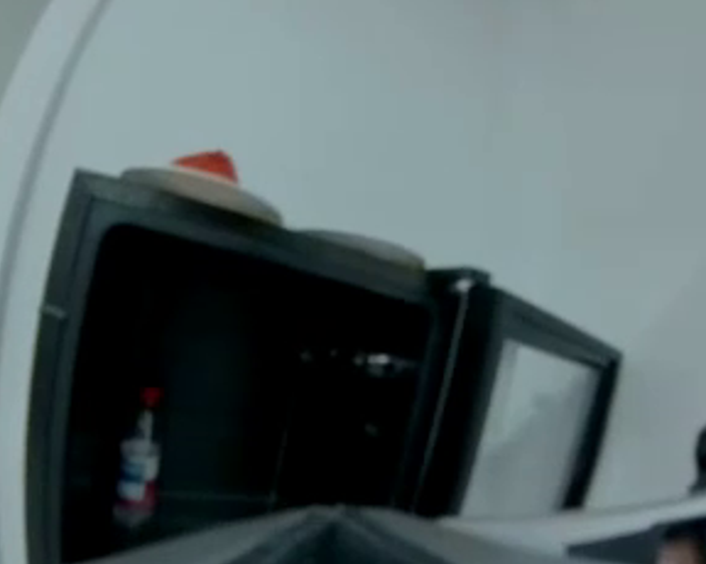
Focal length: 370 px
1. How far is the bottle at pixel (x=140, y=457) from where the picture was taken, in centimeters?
45 cm.
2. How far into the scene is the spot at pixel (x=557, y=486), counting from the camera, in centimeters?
51 cm.
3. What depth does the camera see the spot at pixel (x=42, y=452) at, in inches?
8 in.
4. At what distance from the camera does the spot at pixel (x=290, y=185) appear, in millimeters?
691 mm.
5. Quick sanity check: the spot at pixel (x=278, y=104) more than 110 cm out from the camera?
Nope.
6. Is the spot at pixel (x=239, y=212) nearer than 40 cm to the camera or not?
Yep.
